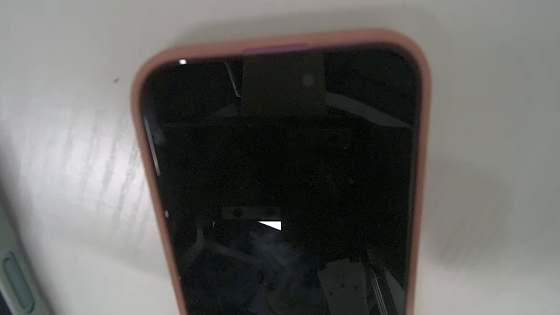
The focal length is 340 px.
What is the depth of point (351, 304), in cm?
10.8
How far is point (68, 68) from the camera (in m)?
0.091
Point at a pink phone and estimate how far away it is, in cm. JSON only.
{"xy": [283, 127], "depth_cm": 9.0}
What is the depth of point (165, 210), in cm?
9.8
